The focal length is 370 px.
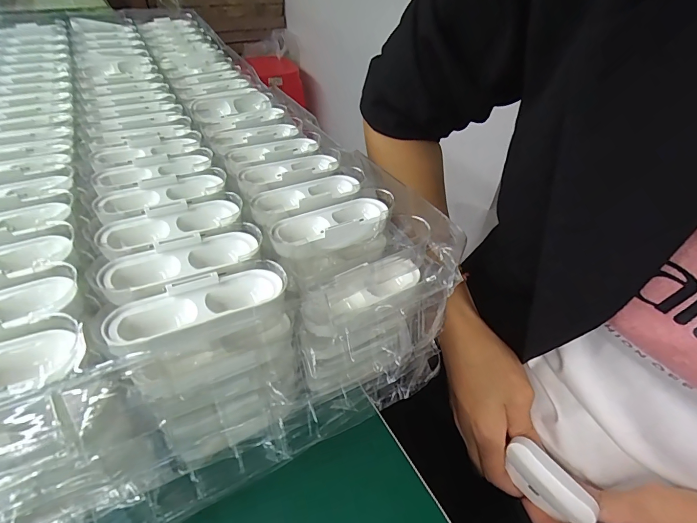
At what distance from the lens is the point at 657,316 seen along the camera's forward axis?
0.19 meters

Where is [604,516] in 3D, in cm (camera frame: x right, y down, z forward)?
(17.4, 17.3, 25.2)

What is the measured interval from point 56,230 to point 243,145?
0.13 metres

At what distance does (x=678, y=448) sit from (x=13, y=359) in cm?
33.7

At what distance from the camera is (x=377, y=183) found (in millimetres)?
211

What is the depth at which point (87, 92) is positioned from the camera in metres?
0.33

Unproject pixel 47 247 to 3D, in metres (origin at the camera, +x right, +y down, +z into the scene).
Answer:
(-0.140, -0.007, 0.172)

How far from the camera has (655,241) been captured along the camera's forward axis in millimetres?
165

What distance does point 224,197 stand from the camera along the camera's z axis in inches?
8.11

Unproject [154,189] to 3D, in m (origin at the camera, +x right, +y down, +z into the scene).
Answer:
(-0.111, -0.042, 0.213)

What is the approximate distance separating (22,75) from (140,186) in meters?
0.28

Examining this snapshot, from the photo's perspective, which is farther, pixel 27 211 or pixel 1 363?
pixel 27 211

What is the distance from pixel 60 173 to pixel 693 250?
0.33 m

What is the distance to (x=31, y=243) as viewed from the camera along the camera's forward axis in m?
0.17

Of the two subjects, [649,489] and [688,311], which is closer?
[688,311]

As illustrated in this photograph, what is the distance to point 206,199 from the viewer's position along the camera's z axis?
0.677 feet

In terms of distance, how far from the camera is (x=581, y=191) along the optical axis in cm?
16.7

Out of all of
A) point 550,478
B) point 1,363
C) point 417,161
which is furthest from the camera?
point 417,161

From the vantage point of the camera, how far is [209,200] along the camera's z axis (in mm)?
203

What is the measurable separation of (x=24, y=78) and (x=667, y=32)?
48.3 centimetres

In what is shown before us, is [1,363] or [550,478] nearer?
[1,363]

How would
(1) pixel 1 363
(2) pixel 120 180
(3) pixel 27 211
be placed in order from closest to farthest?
(1) pixel 1 363 < (3) pixel 27 211 < (2) pixel 120 180

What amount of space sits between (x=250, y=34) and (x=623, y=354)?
6.350 feet
